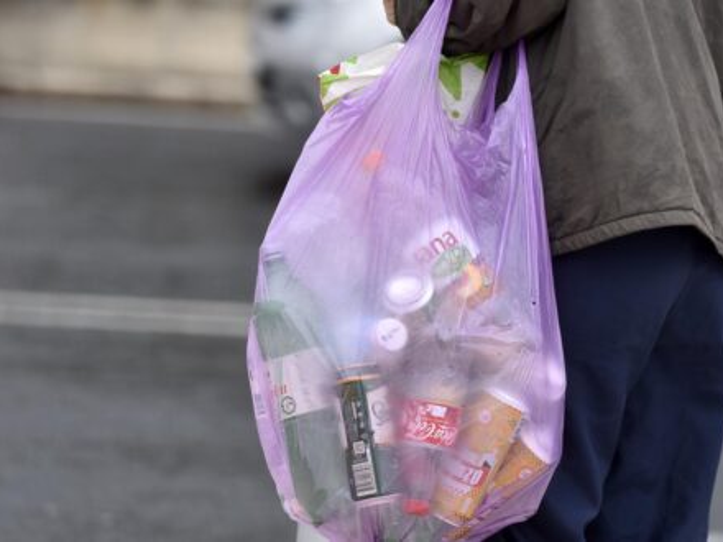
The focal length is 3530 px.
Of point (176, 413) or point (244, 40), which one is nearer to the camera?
point (176, 413)

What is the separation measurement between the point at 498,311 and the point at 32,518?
4.55 metres

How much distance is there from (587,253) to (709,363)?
0.36 metres

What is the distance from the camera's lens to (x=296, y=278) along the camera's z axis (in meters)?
4.65

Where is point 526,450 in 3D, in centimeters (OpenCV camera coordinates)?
(22, 24, 468)

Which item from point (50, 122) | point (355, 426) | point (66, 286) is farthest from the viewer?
point (50, 122)

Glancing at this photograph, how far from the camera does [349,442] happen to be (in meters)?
4.60

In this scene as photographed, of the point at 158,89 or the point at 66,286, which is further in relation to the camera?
the point at 158,89

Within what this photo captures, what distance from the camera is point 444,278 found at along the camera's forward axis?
15.1 ft

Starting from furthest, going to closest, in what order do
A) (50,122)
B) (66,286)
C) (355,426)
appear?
(50,122), (66,286), (355,426)

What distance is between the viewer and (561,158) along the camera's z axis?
480 centimetres

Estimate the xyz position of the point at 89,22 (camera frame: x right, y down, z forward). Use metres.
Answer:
(-2.08, -1.91, 27.05)

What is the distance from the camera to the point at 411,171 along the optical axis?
4726 millimetres

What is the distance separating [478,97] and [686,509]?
69 cm

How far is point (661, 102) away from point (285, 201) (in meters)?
0.53

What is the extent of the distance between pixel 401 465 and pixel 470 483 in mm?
94

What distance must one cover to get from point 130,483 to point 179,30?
1745cm

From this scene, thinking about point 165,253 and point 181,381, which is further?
point 165,253

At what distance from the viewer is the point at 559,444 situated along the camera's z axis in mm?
4720

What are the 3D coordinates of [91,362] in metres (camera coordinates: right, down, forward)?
(-0.94, 0.32, 12.27)

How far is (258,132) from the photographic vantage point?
24434mm

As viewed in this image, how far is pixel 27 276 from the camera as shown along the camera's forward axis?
48.6 ft

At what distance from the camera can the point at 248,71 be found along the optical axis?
2662cm
